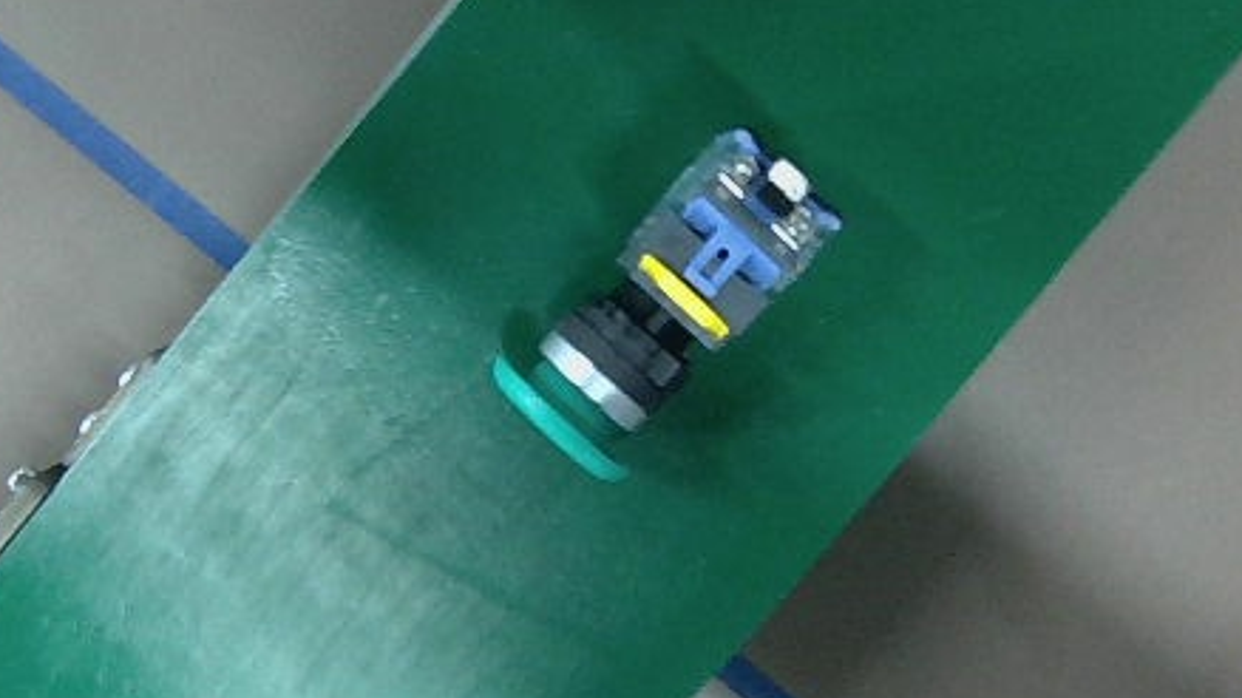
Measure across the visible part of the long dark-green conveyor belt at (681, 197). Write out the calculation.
Actual size ≈ 14.6 cm
Edge pixels: (454, 9), (937, 409)
Size in the image = √((937 - 454)² + (409 - 9)²) = 627 px
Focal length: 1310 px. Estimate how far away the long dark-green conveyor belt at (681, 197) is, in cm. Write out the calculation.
Depth = focal length × actual size / size in the image = 1310 × 14.6 / 627 = 30.5 cm
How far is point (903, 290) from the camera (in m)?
0.31
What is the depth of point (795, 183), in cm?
29.2
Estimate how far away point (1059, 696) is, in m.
0.40
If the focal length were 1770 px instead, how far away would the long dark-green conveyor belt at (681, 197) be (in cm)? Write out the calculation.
Depth = focal length × actual size / size in the image = 1770 × 14.6 / 627 = 41.2 cm
